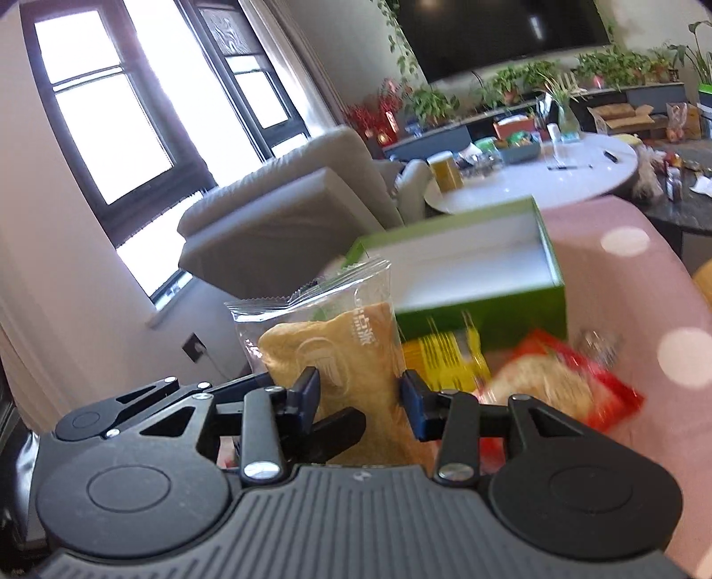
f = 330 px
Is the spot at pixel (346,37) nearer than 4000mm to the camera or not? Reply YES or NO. YES.
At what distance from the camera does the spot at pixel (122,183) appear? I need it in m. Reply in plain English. The range from the camera to the spot at pixel (122,183) is 1.042m.
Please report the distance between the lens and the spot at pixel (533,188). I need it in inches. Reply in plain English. Measured from the camera, the spot at pixel (533,188) is 29.9in away.
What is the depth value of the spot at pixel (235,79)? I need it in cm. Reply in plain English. The spot at pixel (235,79) sits 163.7cm from the camera.
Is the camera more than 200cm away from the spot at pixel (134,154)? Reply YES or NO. NO.
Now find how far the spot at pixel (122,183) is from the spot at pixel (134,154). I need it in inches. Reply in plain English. The segment joining the spot at pixel (134,154) and the spot at pixel (122,183) has a length of 6.2in.
